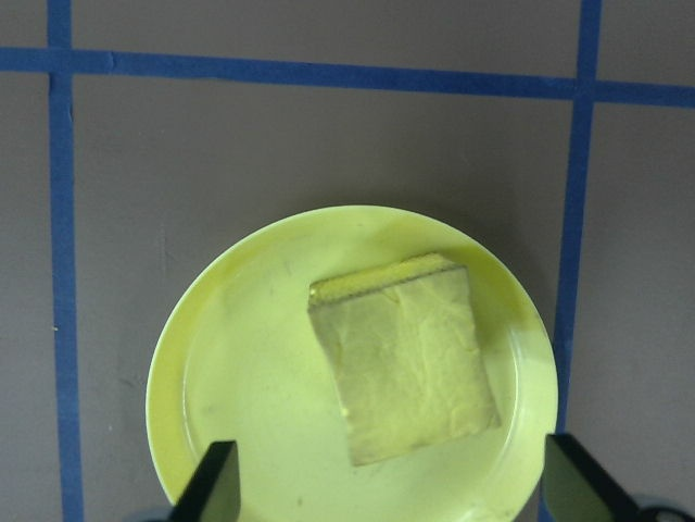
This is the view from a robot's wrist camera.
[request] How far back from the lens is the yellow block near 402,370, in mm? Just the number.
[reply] 203
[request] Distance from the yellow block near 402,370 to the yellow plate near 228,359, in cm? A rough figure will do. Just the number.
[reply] 8
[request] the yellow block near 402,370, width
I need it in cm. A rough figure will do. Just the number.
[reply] 6
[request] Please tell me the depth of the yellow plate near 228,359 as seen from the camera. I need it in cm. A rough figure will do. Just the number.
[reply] 23
